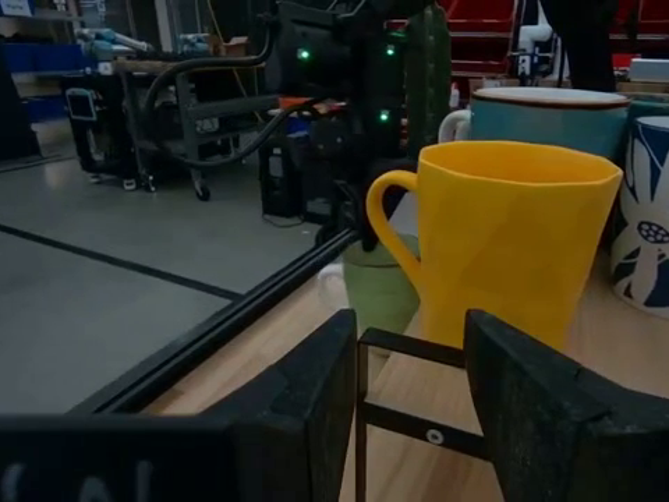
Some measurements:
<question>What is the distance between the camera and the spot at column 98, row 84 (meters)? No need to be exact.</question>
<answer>3.7 m</answer>
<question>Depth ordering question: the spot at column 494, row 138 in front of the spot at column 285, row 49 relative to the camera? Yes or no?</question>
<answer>Yes</answer>
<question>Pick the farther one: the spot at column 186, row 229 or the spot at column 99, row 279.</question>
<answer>The spot at column 186, row 229</answer>
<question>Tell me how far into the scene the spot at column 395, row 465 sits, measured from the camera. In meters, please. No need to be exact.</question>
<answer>0.3 m</answer>
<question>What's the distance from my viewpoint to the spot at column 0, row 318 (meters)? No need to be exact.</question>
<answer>2.2 m</answer>
